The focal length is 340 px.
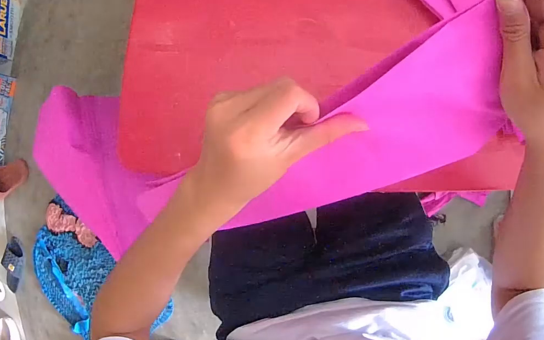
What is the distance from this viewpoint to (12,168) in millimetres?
930

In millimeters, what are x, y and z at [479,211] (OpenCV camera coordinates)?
(583, 137, 825)

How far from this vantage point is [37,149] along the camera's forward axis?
67.5 centimetres

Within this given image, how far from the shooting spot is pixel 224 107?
0.708 ft

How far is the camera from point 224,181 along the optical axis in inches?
9.88

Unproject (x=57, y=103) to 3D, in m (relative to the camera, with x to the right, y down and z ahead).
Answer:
(-0.544, -0.150, 0.718)

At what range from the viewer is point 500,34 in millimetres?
175

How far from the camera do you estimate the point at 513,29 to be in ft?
0.524

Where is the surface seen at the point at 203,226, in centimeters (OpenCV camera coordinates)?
(-5.8, 4.9, 28.2)

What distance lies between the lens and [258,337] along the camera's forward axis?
468 millimetres

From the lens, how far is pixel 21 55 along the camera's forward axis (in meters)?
0.931

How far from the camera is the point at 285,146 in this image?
0.804 ft
